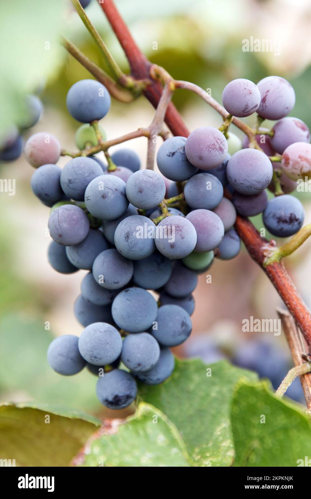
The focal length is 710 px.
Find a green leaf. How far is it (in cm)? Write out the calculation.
Position in the image: (200, 407)
Endpoints: (185, 361), (218, 465)
Size in pixels = sqrt((218 - 185)^2 + (465 - 361)^2) = 109 px
Real size: about 4.4 cm
Distance from the camera = focal length * real size / size in pixels = 710 * 4.4 / 109 = 28.7 cm
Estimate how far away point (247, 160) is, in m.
0.236
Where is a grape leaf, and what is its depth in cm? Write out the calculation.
Position in the image: (135, 442)
Endpoints: (78, 454), (181, 438)
Size in pixels = sqrt((181 - 78)^2 + (454 - 438)^2) = 104 px
Real size: about 3.4 cm
Distance from the camera = focal length * real size / size in pixels = 710 * 3.4 / 104 = 23.2 cm
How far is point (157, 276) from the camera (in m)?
0.244
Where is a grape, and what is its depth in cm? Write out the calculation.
Position in the image: (249, 171)
Endpoints: (227, 164), (271, 178)
Size in pixels = sqrt((271 - 227)^2 + (178 - 164)^2) = 46 px
Real size: about 1.5 cm
Distance from the camera = focal length * real size / size in pixels = 710 * 1.5 / 46 = 23.2 cm
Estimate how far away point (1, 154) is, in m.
0.304
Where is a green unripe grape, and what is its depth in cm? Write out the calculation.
Position in the image: (87, 136)
Endpoints: (75, 140), (104, 130)
Size in pixels = sqrt((104 - 75)^2 + (140 - 130)^2) = 31 px
Real size: about 1.1 cm
Distance from the camera = focal length * real size / size in pixels = 710 * 1.1 / 31 = 25.2 cm
